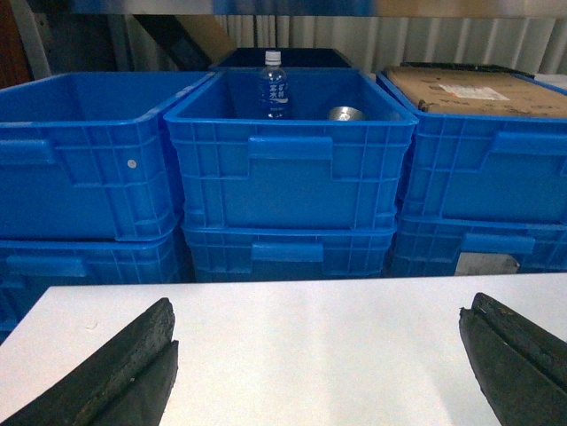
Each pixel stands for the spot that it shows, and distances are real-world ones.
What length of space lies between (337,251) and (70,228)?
1.208 ft

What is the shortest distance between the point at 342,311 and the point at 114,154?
1.084ft

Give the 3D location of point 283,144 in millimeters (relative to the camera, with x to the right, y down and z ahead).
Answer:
(-10, -96, 429)

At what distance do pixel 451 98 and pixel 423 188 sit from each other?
0.18 meters

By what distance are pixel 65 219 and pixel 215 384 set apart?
0.972ft

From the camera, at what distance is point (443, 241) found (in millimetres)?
565

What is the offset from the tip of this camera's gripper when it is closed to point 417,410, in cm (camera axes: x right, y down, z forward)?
(11.0, 15.3, 23.9)

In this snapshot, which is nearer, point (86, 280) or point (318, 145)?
point (318, 145)

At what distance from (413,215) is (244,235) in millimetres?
255

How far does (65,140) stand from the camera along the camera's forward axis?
1.334 feet

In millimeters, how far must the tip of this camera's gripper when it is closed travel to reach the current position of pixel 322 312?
360

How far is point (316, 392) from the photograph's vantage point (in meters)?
0.35

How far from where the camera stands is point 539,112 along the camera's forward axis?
1.760ft

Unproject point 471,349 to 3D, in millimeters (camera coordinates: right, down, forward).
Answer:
(51, 35, 103)

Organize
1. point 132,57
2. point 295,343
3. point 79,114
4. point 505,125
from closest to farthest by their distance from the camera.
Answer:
point 295,343 < point 505,125 < point 79,114 < point 132,57

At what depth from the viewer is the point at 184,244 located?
0.56 meters

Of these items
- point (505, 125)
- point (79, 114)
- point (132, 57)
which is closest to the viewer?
point (505, 125)

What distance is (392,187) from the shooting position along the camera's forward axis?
0.49 meters

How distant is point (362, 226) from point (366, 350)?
179 millimetres

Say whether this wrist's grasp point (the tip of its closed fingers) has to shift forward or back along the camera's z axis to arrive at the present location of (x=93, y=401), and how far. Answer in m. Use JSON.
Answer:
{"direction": "back", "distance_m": 0.035}

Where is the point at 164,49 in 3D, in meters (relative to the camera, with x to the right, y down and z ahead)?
(-0.411, -0.567, 1.149)

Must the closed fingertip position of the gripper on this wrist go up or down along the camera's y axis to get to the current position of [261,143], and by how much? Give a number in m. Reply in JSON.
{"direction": "up", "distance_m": 0.120}

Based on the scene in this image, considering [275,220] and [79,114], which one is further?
[79,114]

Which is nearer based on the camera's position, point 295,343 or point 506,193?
point 295,343

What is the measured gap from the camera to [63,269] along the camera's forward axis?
1.604 feet

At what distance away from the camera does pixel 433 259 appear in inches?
23.01

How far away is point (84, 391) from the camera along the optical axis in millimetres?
66
